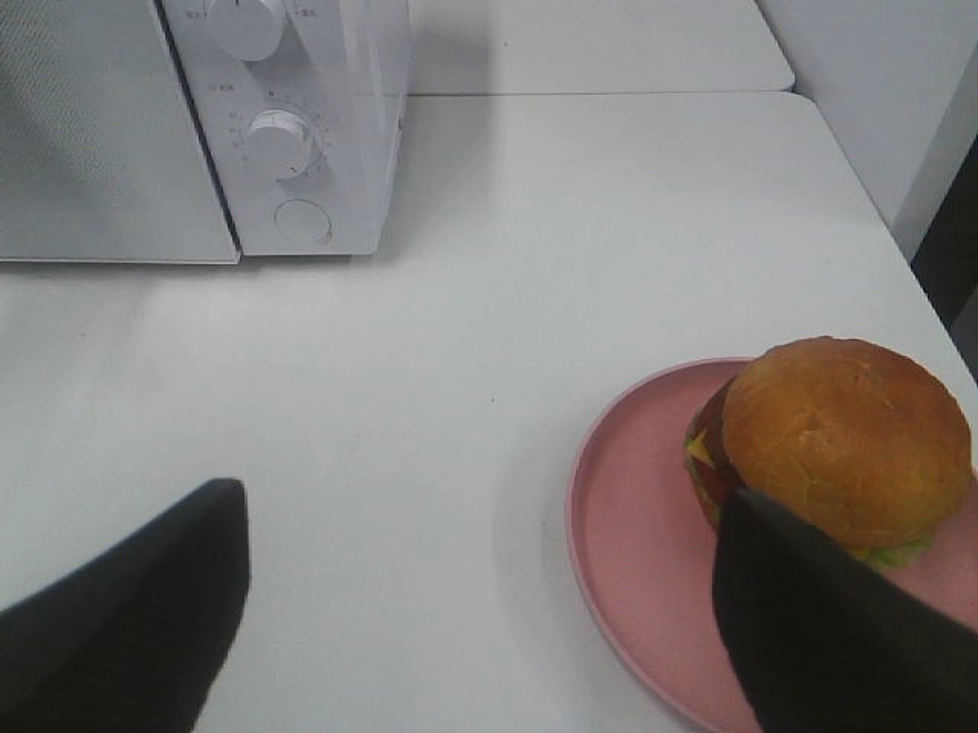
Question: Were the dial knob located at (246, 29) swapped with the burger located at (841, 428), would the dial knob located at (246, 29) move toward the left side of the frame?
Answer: No

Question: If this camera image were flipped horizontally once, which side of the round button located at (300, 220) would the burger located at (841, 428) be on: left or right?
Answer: Left

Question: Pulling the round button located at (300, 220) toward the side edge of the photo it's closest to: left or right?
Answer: Left

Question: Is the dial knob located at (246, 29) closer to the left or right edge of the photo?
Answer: Left

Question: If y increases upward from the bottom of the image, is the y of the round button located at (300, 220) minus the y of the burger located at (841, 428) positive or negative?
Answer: Positive

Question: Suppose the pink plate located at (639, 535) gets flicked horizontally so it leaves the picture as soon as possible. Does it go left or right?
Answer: Right

